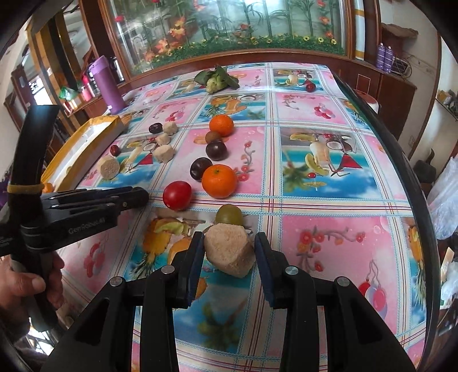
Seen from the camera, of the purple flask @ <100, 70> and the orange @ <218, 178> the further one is the purple flask.
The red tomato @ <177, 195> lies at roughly 16.7 cm from the camera.
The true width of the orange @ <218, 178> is 3.5 cm.
